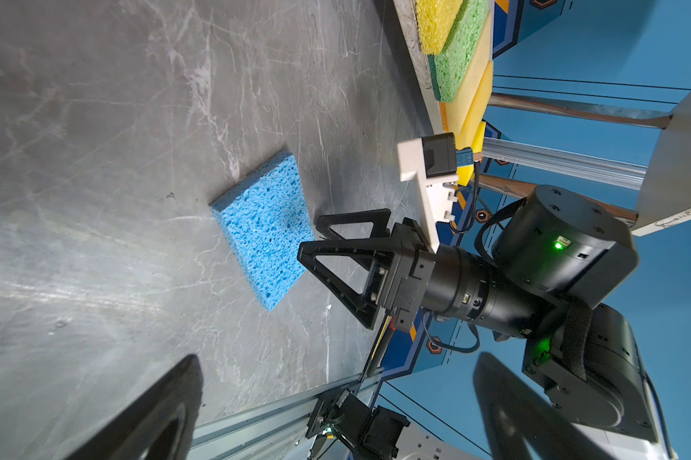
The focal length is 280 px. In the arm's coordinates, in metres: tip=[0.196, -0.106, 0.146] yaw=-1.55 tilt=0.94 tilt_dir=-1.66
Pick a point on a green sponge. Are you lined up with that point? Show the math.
Green sponge: pixel (450, 62)
Where the gripper would land if it went straight down: (142, 225)
Offset right in the picture ≈ 0.251 m
Offset up in the picture ≈ 0.067 m
Picture right, in the arm's axes = (cos(yaw), sin(yaw)) = (cos(-1.55), sin(-1.55)) = (0.021, -1.000)
Picture up, in the arm's axes = (-sin(yaw), cos(yaw)) = (1.000, 0.021)
Move = offset right × picture right + offset up × picture up = 0.251 × (0.021, -1.000) + 0.067 × (1.000, 0.021) = (0.072, -0.250) m
Goal = tip + move = (0.196, -0.106) + (0.072, -0.250) = (0.268, -0.356) m
Length of the move = √(0.072² + (-0.250)²) = 0.260 m
Lined up (within 0.02 m)? 0.260 ≥ 0.02, so no
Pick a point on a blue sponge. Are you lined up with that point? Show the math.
Blue sponge: pixel (261, 211)
Where the gripper would land if it went straight down: (142, 225)
Offset right in the picture ≈ 0.074 m
Offset up in the picture ≈ -0.023 m, after correcting for the viewing angle (in raw pixels, the point is above the landing spot)
Picture right, in the arm's axes = (cos(yaw), sin(yaw)) = (cos(-1.55), sin(-1.55)) = (0.021, -1.000)
Picture up, in the arm's axes = (-sin(yaw), cos(yaw)) = (1.000, 0.021)
Move = offset right × picture right + offset up × picture up = 0.074 × (0.021, -1.000) + (-0.023) × (1.000, 0.021) = (-0.021, -0.074) m
Goal = tip + move = (0.196, -0.106) + (-0.021, -0.074) = (0.175, -0.180) m
Length of the move = √((-0.021)² + (-0.074)²) = 0.077 m
Lined up (within 0.02 m)? 0.077 ≥ 0.02, so no
